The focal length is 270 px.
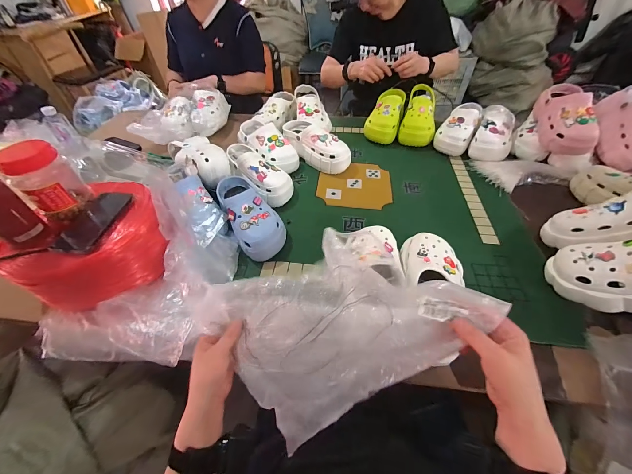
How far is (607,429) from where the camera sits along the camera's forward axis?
48.2 cm

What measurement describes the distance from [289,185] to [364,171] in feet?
0.869

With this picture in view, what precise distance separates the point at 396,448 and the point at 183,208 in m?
0.628

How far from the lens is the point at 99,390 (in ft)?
2.721

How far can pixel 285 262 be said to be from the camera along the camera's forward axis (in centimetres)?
60.8

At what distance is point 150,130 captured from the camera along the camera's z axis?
0.935 m

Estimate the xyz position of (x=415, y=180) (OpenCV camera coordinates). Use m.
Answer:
(0.305, -0.175, 0.826)

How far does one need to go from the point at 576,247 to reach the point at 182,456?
0.764 m

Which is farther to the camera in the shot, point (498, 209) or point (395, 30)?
point (395, 30)

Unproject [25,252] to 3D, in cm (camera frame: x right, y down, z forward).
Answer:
(-54.2, 2.9, 50.1)

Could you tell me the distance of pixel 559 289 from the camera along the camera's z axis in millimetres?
539

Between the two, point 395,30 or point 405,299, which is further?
point 395,30

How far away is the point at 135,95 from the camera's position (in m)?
1.330

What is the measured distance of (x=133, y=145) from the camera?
3.166 feet

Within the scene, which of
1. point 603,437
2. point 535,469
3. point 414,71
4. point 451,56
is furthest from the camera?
point 451,56

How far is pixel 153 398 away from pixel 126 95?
1362 millimetres

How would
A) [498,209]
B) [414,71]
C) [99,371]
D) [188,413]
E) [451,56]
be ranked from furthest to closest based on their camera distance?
[451,56] > [414,71] > [99,371] > [498,209] > [188,413]

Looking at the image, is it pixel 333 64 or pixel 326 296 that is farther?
pixel 333 64

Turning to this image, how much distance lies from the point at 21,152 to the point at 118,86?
1.187 meters

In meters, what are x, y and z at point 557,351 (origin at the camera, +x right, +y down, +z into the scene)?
(0.437, 0.208, 0.486)

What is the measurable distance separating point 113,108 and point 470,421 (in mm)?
1703

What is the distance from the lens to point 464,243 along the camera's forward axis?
2.138ft

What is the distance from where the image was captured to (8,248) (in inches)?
19.48
